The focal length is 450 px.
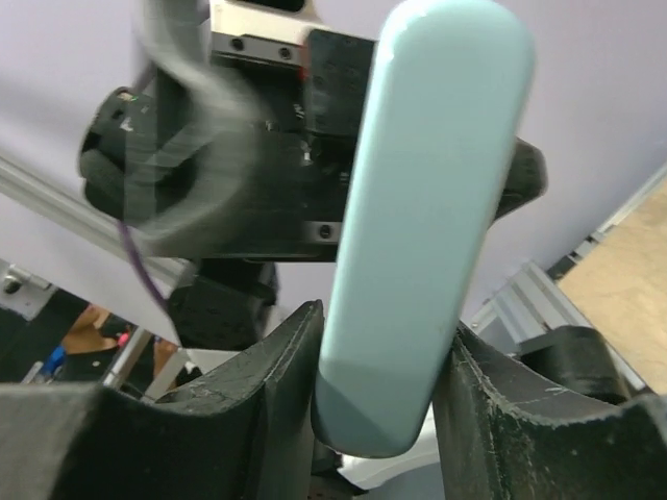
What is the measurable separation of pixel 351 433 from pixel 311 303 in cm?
4.3

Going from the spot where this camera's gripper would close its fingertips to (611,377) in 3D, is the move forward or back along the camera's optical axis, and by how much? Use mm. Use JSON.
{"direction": "forward", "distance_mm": 176}

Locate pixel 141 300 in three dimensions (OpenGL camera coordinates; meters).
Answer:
(-0.323, -0.086, -0.799)

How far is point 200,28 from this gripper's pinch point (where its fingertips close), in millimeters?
123

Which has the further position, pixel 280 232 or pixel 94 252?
pixel 94 252

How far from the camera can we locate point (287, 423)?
0.293 feet

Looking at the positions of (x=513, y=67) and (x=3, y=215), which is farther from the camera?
(x=3, y=215)

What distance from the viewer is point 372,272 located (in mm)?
90

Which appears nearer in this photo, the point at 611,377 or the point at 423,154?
the point at 423,154

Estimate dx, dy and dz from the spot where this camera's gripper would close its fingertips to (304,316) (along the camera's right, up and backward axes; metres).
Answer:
(-0.021, 0.010, 0.022)

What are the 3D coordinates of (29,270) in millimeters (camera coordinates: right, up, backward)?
(-526, -36, -836)

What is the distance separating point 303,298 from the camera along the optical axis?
652 millimetres

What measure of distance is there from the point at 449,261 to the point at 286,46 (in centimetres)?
14.0

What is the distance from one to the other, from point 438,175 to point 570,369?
32.1 centimetres

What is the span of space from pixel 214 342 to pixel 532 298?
461mm

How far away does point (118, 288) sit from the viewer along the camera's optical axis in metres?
0.797

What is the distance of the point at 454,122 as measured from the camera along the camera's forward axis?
0.078 metres

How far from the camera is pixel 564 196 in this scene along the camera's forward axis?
0.599 metres

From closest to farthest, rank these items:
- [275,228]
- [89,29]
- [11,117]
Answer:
1. [275,228]
2. [89,29]
3. [11,117]

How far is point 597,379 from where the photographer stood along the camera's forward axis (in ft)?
1.053

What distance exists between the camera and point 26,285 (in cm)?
91.0

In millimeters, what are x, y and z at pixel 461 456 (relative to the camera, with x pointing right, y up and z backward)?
(25, -41, -86)

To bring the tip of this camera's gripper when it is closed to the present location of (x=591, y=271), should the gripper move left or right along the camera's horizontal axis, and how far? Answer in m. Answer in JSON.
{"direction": "right", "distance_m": 0.315}

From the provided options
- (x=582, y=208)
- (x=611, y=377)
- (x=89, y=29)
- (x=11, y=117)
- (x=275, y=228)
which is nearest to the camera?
(x=275, y=228)

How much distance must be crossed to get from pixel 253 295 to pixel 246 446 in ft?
0.720

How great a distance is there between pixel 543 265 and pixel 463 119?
24.99 inches

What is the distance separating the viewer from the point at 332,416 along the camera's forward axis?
0.347 feet
